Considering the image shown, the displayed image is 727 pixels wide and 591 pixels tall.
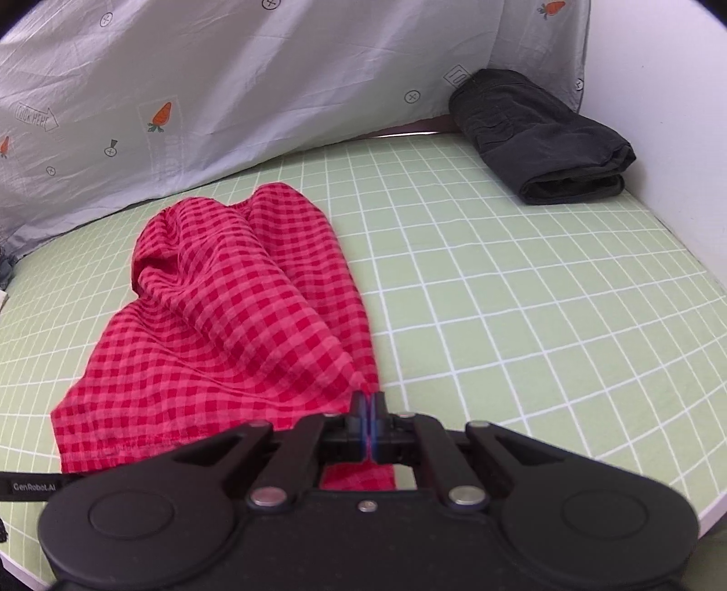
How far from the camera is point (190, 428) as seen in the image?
0.561ft

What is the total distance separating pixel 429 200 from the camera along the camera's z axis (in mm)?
397

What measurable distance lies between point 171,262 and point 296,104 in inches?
13.36

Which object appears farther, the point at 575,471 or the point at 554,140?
the point at 554,140

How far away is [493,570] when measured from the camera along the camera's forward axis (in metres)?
0.04

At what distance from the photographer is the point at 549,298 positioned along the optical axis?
0.27 metres

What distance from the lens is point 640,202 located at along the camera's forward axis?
1.264 ft

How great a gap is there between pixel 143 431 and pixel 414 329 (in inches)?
8.34

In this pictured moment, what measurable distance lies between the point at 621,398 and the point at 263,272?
0.28 metres

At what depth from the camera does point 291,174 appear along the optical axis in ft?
1.63

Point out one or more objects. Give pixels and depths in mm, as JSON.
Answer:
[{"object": "pale printed sheet", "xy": [227, 91], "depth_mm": 423}, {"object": "folded black garment", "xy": [541, 137], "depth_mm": 394}]

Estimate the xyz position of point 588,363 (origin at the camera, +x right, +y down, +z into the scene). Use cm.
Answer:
(17.0, 3.7, 22.5)

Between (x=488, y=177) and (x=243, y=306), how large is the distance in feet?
1.26

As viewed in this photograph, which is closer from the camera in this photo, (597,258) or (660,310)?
(660,310)

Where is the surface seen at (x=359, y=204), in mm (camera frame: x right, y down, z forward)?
(-16, -137, 404)

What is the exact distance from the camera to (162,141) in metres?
0.48

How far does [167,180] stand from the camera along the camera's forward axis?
1.720 feet
